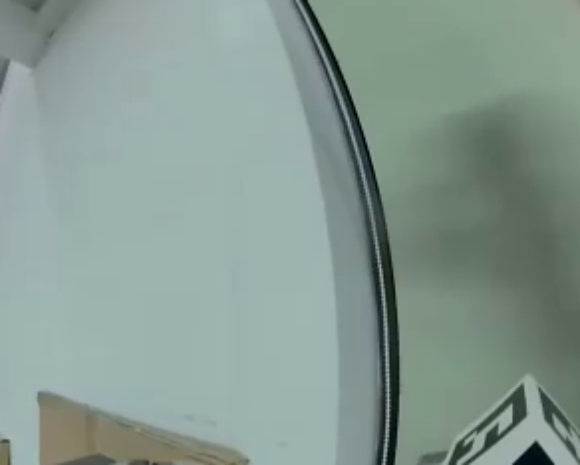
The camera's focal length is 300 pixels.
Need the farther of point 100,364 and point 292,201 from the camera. point 100,364
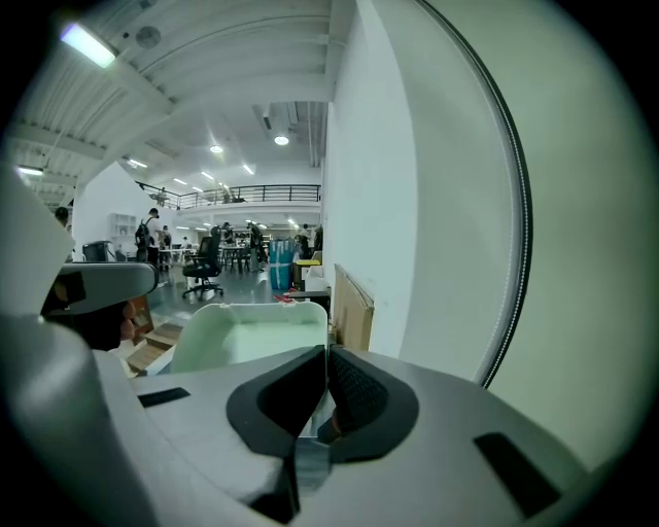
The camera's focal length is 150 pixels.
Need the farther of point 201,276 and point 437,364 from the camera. point 201,276
